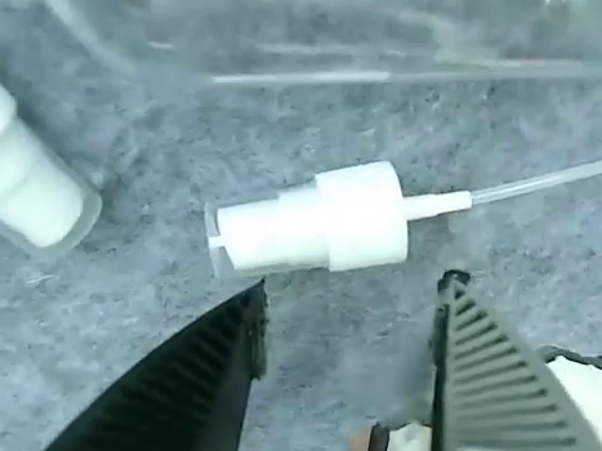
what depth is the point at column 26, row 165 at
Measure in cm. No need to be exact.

10 cm

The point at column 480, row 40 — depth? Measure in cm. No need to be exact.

11 cm

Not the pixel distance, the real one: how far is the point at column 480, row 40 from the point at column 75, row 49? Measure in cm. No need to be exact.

8 cm

